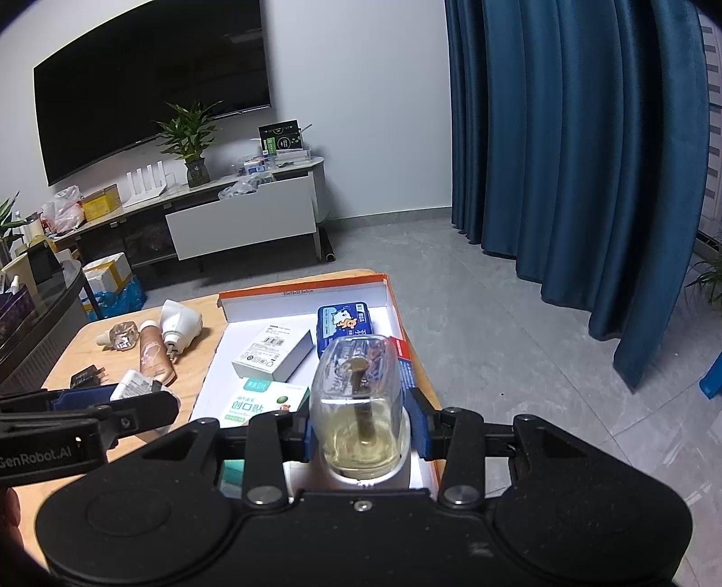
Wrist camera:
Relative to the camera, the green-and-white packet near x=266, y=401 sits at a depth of 28.1 cm.
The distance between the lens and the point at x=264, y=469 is 6.7 cm.
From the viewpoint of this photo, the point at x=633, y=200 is 64.7 cm away.
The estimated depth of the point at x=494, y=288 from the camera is 122.2 cm.
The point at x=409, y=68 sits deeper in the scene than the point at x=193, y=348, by 92.4 cm.
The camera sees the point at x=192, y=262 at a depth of 166.2 cm.
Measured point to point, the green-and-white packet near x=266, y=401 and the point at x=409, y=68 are 171.7 cm apart.
